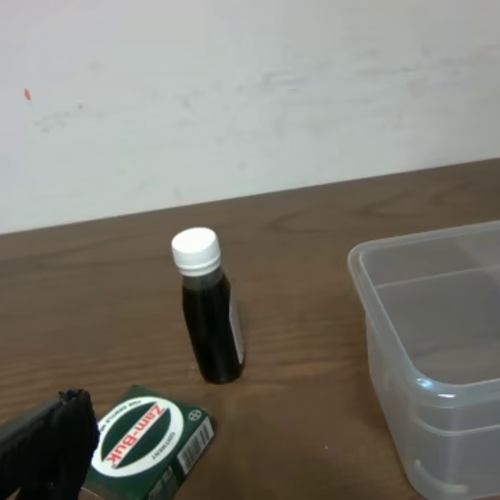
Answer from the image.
Prompt: Which vertical direction in the image takes the gripper away from the green Zam-Buk box at (157, 432), down or up?
Response: up

Prompt: Should the green Zam-Buk box at (157, 432) go left or right if it is to be horizontally centred in this photo?
Response: right

